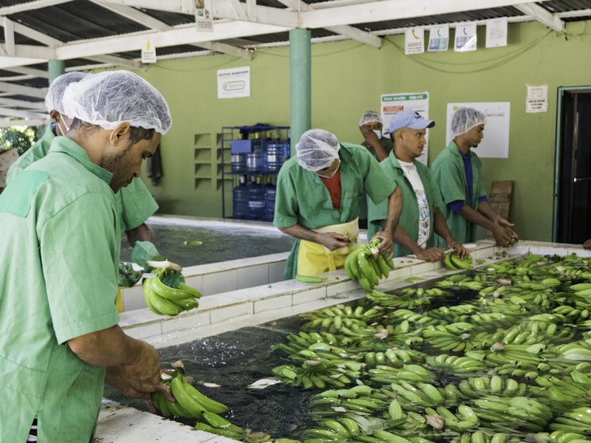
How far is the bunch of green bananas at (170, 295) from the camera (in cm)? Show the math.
Edge pixels: (143, 293), (200, 293)
Physical size ~ 24.8 cm
Size in the image = 200 - 143 = 57 px
Focal length ~ 700 px
Distance = focal length * physical size / size in the image = 700 * 24.8 / 57 = 304.6 cm
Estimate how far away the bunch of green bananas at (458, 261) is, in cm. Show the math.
Edge pixels: (443, 260), (472, 260)
Physical size ~ 22.9 cm
Size in the image = 472 - 443 = 29 px
Distance = focal length * physical size / size in the image = 700 * 22.9 / 29 = 552.8 cm
